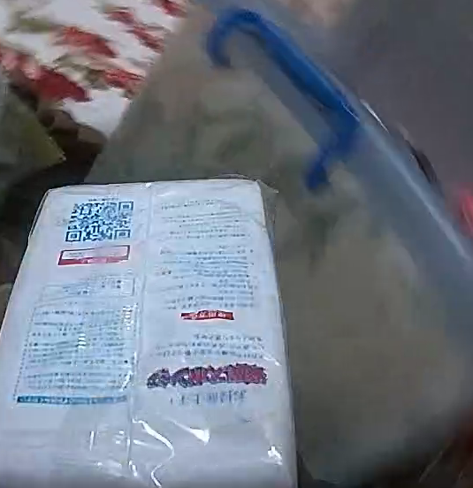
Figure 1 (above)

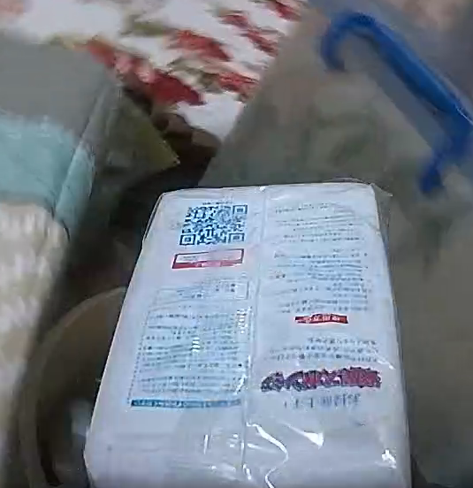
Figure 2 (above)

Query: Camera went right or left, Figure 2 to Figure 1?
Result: right
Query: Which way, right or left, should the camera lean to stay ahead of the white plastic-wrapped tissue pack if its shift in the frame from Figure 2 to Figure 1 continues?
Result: left
